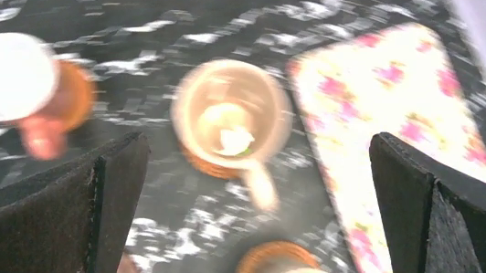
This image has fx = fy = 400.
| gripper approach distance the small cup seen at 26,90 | 0.15 m |
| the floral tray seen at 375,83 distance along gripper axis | 0.26 m |
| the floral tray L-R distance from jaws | right: 0.14 m |
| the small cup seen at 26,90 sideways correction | left: 0.22 m |
